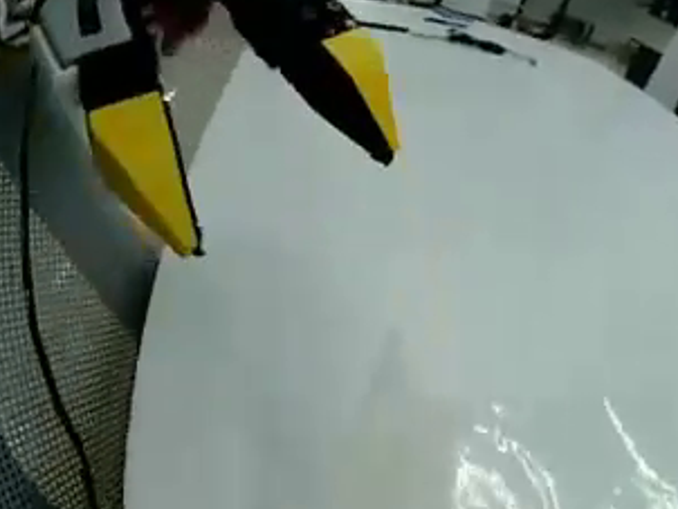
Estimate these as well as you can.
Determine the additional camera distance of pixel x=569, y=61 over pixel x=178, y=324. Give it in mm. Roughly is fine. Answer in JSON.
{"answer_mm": 1016}
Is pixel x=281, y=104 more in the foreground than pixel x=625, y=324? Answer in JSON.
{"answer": false}
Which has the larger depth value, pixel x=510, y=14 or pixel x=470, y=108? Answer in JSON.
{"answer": "pixel x=510, y=14"}
